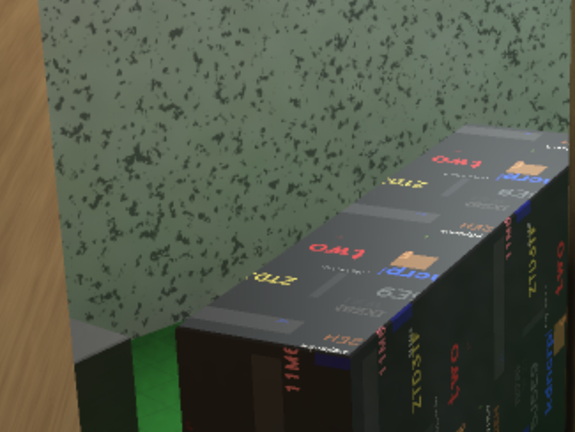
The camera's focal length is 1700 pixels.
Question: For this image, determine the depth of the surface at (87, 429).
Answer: 71.1 centimetres

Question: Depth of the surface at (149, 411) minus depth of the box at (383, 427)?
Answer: 31.5 centimetres

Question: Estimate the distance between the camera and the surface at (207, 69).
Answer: 93.6 centimetres

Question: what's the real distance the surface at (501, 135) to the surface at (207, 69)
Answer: 25.9 centimetres

